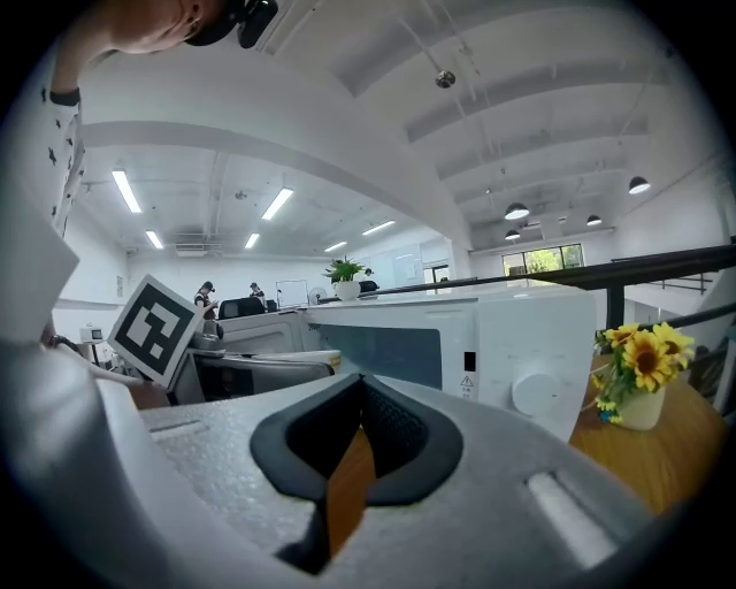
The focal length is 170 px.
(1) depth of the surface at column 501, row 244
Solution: 444cm
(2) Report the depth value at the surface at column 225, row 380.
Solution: 10cm
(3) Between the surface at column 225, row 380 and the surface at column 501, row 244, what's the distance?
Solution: 630cm
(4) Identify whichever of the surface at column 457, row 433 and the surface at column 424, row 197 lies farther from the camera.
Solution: the surface at column 424, row 197
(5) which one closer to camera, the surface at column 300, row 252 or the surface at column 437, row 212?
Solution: the surface at column 437, row 212
